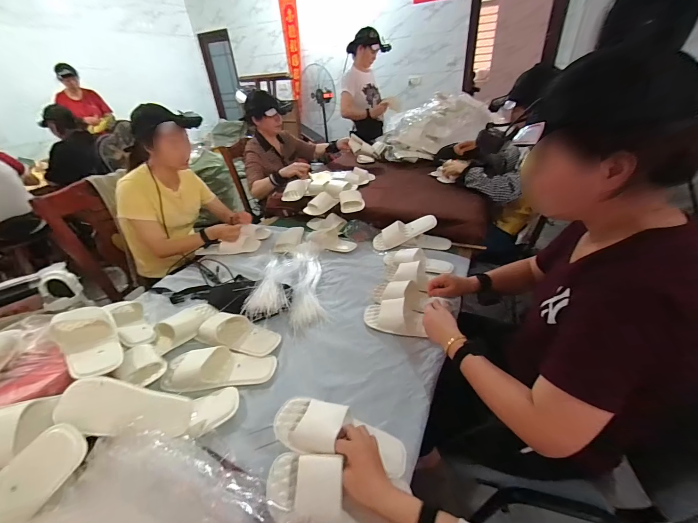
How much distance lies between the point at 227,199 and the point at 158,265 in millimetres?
1486

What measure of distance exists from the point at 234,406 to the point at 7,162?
205.6 cm

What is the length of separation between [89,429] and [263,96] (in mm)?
1430

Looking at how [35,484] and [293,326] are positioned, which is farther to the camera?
[293,326]

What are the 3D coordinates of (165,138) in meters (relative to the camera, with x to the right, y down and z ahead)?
(-0.644, -0.430, 1.064)

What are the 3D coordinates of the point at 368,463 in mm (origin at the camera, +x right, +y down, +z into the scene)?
(29, 302, 454)

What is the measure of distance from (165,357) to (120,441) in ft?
0.942

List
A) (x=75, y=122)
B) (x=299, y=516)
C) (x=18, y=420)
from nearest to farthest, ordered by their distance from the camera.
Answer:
(x=299, y=516), (x=18, y=420), (x=75, y=122)

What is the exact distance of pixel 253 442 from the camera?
581 millimetres

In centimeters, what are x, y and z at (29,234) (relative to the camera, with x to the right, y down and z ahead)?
(-190.9, -15.9, 181.9)

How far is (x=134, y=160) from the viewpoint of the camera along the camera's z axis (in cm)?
113.6

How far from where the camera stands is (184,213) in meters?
1.268

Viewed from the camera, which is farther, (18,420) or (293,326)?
(293,326)

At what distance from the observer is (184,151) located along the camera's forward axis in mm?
1147

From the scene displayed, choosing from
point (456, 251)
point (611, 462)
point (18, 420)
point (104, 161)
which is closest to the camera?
point (18, 420)

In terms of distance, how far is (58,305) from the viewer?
38.48 inches

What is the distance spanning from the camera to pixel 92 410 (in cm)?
54.0

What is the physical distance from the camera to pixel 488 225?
1.371 m

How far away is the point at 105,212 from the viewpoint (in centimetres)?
122.7

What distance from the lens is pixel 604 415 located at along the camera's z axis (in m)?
0.418

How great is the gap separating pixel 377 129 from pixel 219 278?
1569mm

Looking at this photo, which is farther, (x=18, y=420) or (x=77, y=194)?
(x=77, y=194)

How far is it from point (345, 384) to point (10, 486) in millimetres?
551
